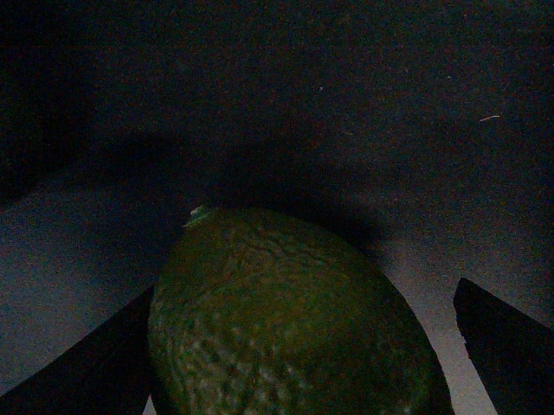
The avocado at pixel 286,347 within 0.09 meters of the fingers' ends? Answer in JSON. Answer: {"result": true}
